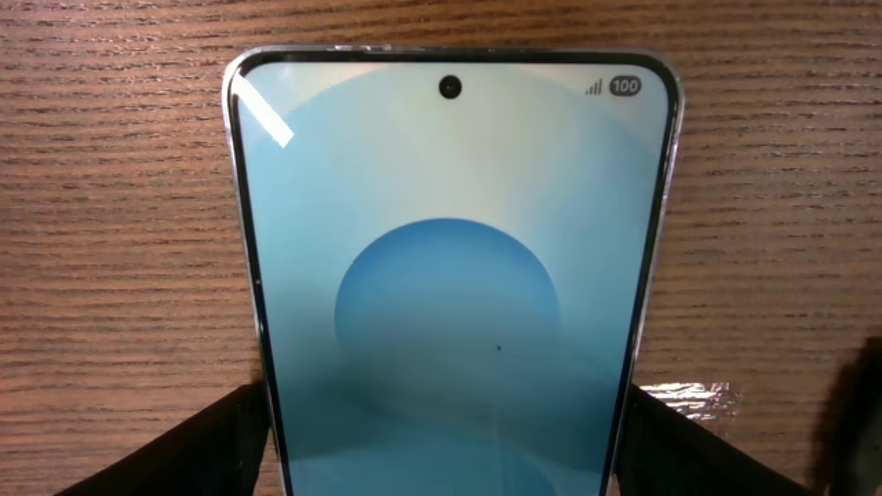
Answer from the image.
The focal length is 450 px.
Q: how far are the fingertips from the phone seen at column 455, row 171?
~5.2 cm.

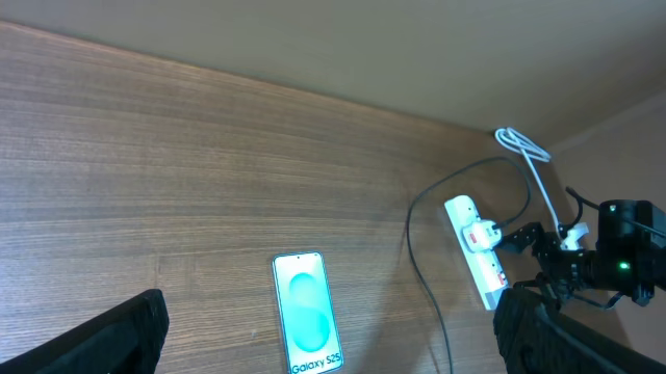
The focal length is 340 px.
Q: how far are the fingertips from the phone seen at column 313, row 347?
~35.2 cm.

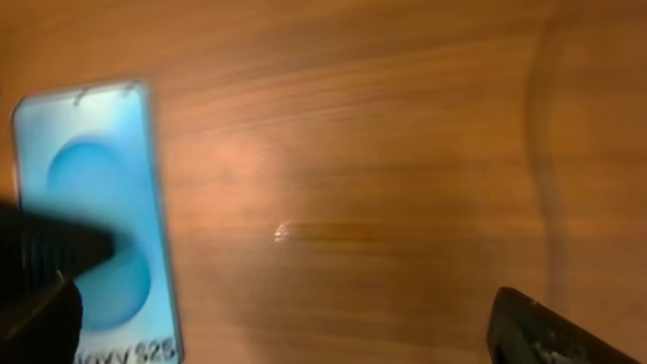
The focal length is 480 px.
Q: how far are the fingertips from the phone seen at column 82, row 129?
~19.4 cm.

